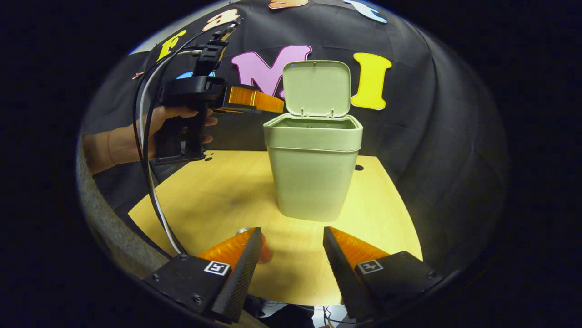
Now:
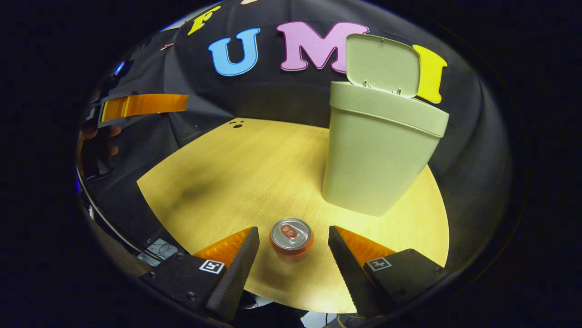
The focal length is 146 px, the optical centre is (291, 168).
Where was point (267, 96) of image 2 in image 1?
[231, 129]
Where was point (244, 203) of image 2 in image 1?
[221, 224]
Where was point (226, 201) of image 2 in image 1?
[207, 223]
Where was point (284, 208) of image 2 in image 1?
[252, 225]
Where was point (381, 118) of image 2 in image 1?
[302, 149]
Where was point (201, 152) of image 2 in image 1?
[181, 184]
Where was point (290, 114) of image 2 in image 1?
[253, 143]
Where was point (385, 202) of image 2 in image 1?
[331, 210]
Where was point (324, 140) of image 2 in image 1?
hidden
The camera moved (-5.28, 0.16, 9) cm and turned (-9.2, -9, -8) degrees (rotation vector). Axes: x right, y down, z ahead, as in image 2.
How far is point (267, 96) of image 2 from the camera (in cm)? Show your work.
In image 1: (231, 129)
Lens distortion: too large to triangulate
Depth ≈ 63.4 cm
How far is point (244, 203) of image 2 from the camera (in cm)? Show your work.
In image 1: (221, 224)
Lens distortion: too large to triangulate
Depth ≈ 34.1 cm
